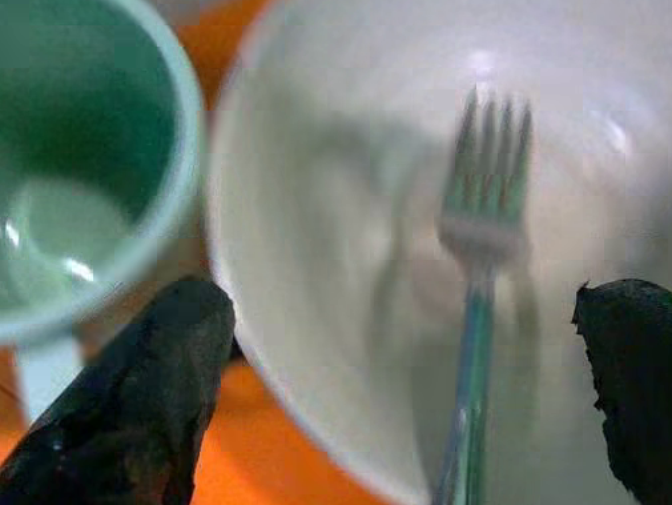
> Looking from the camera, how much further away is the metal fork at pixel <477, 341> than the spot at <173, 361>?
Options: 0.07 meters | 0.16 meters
0.07 meters
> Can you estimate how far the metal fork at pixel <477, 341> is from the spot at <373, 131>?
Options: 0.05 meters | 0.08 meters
0.08 meters
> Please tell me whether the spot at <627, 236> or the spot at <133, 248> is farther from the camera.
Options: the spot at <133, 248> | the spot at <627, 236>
the spot at <627, 236>
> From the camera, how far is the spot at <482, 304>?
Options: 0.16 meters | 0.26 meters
0.16 meters
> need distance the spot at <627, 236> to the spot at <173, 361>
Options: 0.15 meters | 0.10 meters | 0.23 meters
0.15 meters
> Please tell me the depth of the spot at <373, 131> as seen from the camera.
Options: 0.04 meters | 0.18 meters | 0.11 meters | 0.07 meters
0.18 meters
